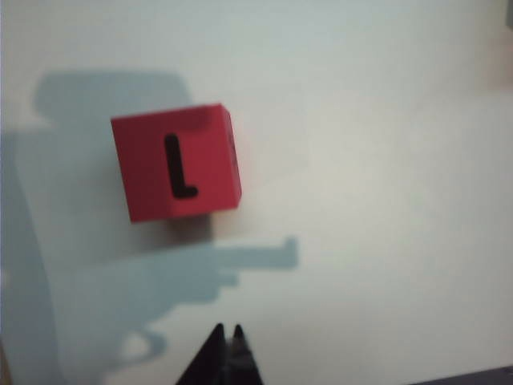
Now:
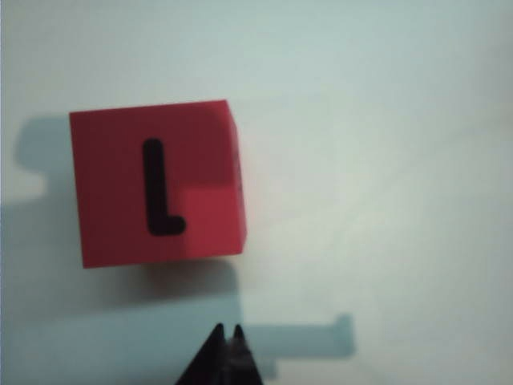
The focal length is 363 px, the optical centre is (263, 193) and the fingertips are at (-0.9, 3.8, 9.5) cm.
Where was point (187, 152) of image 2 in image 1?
[197, 144]
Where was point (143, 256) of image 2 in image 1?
[171, 213]
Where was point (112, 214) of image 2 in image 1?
[149, 188]
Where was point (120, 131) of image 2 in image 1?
[148, 131]
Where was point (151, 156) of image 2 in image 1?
[171, 146]
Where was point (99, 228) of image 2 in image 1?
[141, 197]
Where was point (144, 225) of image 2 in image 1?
[170, 193]
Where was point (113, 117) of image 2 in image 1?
[142, 122]
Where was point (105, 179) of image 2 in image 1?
[141, 164]
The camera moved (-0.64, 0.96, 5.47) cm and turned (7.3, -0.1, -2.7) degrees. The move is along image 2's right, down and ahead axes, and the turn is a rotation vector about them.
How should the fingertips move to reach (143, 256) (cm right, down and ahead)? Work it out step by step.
Match in image 1: (171, 213)
Lens distortion: small
Without the rotation = (171, 213) rotated by (-7.3, 0.1, 2.7) degrees = (168, 255)
Disparity in x = 168 - 143 = 25 px
Pixels from centre = 168 - 263 = -95 px
Depth = (focal length · move right - pixels from centre · move ahead) / disparity = (363 · (-0.64) - (-95) · 5.47) / 25 = (-232.32 - (-519.65)) / 25 = 287.33 / 25 = 11.5 cm
Right of the camera = (x - centre x) · depth / focal length = (143 - 263) · 11.5 / 363 = -3.8 cm
Down from the camera = (y - centre y) · depth / focal length = (256 - 193) · 11.5 / 363 = 2.0 cm
Offset = (right, down, depth) - fingertips = (-3.8, 2.0, 11.5) - (-0.9, 3.8, 9.5) = (-2.9, -1.8, 2.0) cm
Would closing now pinch that exact spot? no
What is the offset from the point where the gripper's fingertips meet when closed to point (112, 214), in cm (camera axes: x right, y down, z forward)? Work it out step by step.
Match in image 1: (149, 188)
Lens distortion: small
Without the rotation = (149, 188) rotated by (-7.3, 0.1, 2.7) degrees = (148, 229)
Disparity in x = 148 - 112 = 36 px
Pixels from centre = 148 - 263 = -115 px
Depth = (focal length · move right - pixels from centre · move ahead) / disparity = (363 · (-0.64) - (-115) · 5.47) / 36 = (-232.32 - (-629.05)) / 36 = 396.73 / 36 = 11.0 cm
Right of the camera = (x - centre x) · depth / focal length = (112 - 263) · 11.0 / 363 = -4.6 cm
Down from the camera = (y - centre y) · depth / focal length = (214 - 193) · 11.0 / 363 = 0.6 cm
Offset = (right, down, depth) - fingertips = (-4.6, 0.6, 11.0) - (-0.9, 3.8, 9.5) = (-3.7, -3.2, 1.5) cm
Would closing now pinch that exact spot? no
